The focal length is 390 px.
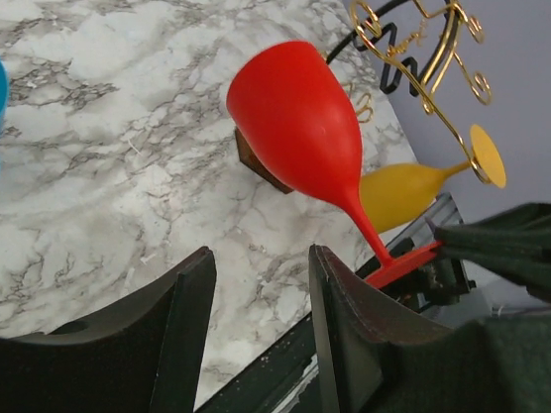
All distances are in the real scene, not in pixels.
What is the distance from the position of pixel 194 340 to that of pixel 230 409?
0.396 metres

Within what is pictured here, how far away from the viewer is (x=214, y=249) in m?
0.494

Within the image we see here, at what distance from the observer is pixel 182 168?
49.5 centimetres

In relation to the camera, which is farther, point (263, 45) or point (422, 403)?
point (263, 45)

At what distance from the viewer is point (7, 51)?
40.7 centimetres

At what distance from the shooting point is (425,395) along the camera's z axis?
0.144 feet

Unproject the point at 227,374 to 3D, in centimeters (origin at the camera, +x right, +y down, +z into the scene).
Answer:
(-5.8, 20.1, 46.3)

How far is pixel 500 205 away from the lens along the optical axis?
788 millimetres

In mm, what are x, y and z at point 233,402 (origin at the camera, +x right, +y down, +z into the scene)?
(-50, 232, 458)

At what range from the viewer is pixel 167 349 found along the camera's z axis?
84 millimetres

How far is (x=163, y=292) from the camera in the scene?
0.315ft

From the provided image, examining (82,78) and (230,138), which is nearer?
(82,78)

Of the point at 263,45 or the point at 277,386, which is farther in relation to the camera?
the point at 263,45

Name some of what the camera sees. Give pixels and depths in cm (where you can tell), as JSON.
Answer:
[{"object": "red bowl", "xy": [300, 126], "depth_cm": 24.8}, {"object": "yellow glass", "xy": [410, 187]}]

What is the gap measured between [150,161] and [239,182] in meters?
0.125

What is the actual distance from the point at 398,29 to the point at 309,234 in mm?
493

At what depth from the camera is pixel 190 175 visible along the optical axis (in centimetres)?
49.9

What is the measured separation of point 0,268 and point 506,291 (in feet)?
2.961
